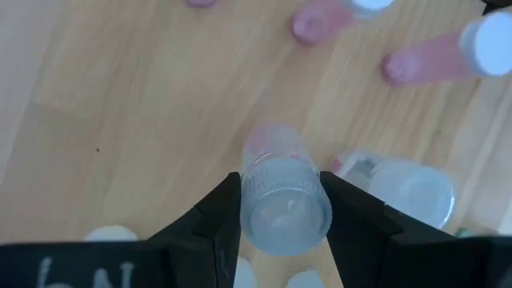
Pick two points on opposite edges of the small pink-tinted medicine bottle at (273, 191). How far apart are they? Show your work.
Actual size ≈ 2.9 cm
Opposite edges: (241, 191), (324, 191)
Apparent size = 324 − 241 = 83 px
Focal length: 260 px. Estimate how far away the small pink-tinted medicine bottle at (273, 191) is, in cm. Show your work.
Depth = focal length × actual size / apparent size = 260 × 2.9 / 83 = 9.1 cm
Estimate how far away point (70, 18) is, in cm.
16.9
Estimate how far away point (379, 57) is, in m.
0.170
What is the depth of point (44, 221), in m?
0.178
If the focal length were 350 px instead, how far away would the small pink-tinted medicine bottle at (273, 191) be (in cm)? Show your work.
Depth = focal length × actual size / apparent size = 350 × 2.9 / 83 = 12.2 cm
